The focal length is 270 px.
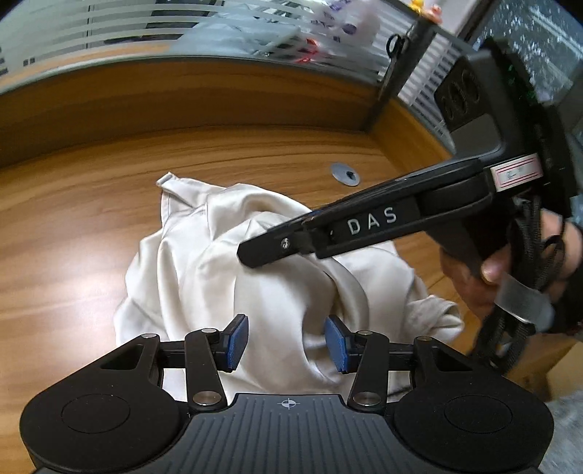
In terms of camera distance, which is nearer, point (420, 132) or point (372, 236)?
point (372, 236)

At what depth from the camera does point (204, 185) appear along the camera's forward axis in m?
0.34

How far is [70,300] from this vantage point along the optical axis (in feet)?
0.68

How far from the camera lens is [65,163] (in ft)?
0.94

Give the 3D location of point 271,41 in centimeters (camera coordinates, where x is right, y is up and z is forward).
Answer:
(-3.1, 34.4, 34.7)

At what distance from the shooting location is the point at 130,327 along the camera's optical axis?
0.675 ft

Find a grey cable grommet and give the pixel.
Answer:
[345,174]

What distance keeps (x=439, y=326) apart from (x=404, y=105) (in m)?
0.46

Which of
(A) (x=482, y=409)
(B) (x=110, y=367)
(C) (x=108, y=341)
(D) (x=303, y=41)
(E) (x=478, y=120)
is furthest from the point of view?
(D) (x=303, y=41)

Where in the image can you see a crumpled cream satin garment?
[204, 263]

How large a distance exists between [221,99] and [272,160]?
0.14 meters

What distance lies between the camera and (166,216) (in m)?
0.30

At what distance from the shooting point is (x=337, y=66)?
0.43 meters

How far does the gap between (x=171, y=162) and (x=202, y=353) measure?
34.7 cm

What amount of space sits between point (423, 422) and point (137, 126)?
480 millimetres

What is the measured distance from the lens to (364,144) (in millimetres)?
568

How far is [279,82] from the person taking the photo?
1.337 feet

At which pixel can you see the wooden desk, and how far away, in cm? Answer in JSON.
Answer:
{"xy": [73, 226], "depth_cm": 25.0}

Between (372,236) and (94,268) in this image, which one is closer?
(372,236)

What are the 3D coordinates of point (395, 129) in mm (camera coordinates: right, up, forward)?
(235, 268, 527)
